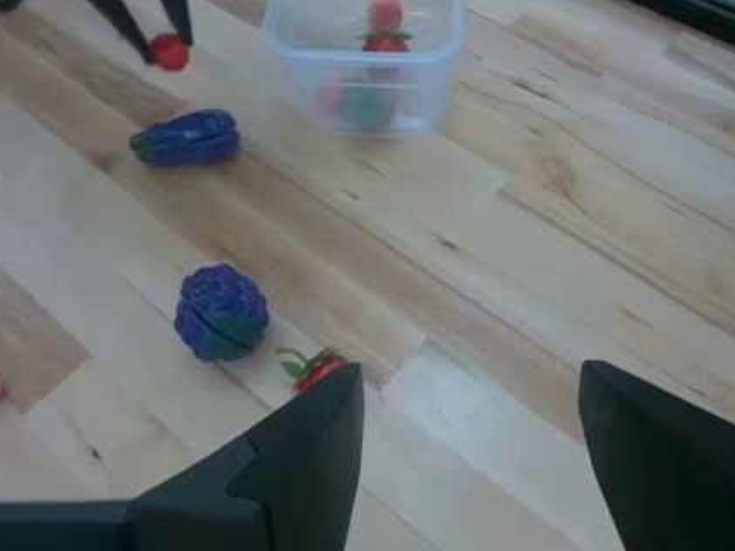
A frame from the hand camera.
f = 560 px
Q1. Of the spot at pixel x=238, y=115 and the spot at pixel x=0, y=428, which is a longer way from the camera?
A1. The spot at pixel x=238, y=115 is deeper.

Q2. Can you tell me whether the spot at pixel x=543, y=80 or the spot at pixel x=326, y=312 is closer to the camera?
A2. The spot at pixel x=326, y=312.

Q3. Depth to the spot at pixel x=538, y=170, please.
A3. It's roughly 0.391 m from the lens.

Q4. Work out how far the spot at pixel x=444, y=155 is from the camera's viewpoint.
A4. About 0.405 m.

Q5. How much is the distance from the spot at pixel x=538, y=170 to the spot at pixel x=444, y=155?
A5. It comes to 0.068 m.

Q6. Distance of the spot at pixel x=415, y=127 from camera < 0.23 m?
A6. No.

